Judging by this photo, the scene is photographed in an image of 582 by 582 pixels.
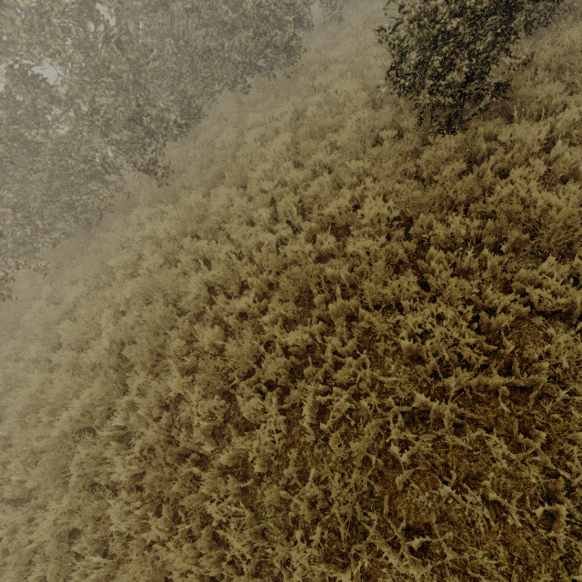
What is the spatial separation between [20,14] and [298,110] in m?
6.92

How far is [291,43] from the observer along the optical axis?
10383 mm

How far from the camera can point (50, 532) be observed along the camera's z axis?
4.07 meters

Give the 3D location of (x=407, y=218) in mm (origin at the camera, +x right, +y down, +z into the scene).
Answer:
(2235, -1383, 5566)

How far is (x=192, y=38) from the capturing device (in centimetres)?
864

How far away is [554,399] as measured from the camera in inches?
128

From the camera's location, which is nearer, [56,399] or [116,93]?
[56,399]

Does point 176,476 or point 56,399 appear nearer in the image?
point 176,476

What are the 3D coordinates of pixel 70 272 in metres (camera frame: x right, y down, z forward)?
(-6.85, -0.58, 9.04)

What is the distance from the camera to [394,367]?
3.97m

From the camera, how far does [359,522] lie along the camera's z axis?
3295 millimetres

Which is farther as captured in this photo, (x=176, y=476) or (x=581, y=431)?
(x=176, y=476)

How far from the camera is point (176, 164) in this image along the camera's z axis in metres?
10.6

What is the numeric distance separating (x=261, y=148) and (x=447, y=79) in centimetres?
490

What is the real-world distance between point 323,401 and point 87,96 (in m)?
9.69

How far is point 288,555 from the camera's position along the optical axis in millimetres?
3139

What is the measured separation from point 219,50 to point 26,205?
7743 millimetres

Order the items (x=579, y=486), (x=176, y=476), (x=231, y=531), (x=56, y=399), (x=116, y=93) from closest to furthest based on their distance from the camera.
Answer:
(x=579, y=486) < (x=231, y=531) < (x=176, y=476) < (x=56, y=399) < (x=116, y=93)

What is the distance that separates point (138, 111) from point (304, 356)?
24.9 ft

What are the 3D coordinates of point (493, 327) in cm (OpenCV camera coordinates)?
(265, 48, 382)

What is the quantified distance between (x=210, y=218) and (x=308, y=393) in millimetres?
5345

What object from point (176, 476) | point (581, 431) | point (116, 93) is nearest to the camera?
point (581, 431)

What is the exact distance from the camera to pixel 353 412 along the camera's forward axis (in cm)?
398
